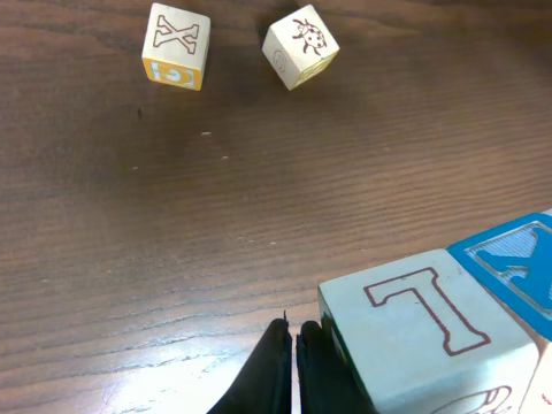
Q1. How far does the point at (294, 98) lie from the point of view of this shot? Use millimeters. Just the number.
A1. 234

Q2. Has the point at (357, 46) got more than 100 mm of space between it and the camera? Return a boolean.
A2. true

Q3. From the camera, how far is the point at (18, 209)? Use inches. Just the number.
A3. 7.8

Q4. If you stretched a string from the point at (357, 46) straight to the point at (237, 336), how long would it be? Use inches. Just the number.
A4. 7.8

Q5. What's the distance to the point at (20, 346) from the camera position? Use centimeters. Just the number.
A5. 19.4

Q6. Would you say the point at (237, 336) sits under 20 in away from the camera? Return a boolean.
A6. true

